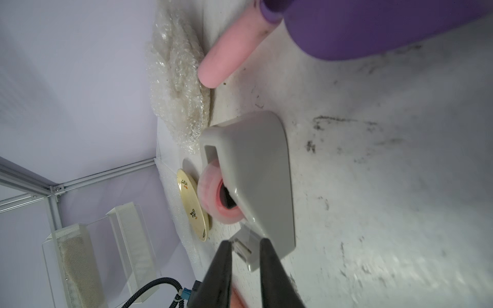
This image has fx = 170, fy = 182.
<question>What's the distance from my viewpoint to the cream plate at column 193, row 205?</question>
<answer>43cm.</answer>
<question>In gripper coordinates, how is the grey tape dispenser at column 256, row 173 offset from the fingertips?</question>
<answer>Right 1cm, up 2cm and forward 4cm.</answer>
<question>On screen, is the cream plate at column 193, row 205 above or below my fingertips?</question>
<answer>Above.</answer>
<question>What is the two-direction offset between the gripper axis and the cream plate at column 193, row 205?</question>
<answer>Left 13cm and down 21cm.</answer>
